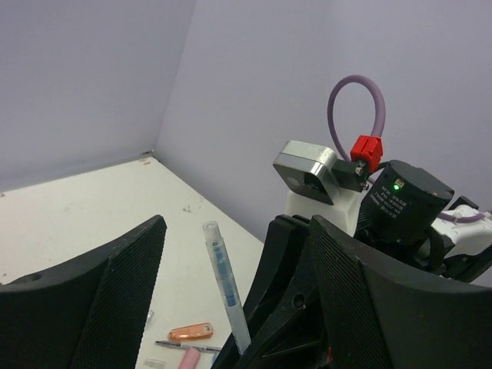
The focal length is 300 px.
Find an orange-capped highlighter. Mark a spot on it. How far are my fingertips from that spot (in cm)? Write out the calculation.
Where the fingertips would meet: pixel (234, 236), depth ≈ 14.8 cm
Orange-capped highlighter: pixel (198, 330), depth ≈ 57.0 cm
Forward = object depth - fingertip depth = 57.0 - 14.8 = 42.2 cm
Right of the fingertips ≈ -9.2 cm
Down from the fingertips ≈ 25.1 cm
Distance = √(forward² + right² + down²) = √(42.2² + (-9.2)² + 25.1²) = 50.0 cm
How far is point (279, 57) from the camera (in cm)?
77.4
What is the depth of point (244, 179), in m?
0.919
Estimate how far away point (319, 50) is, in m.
0.721
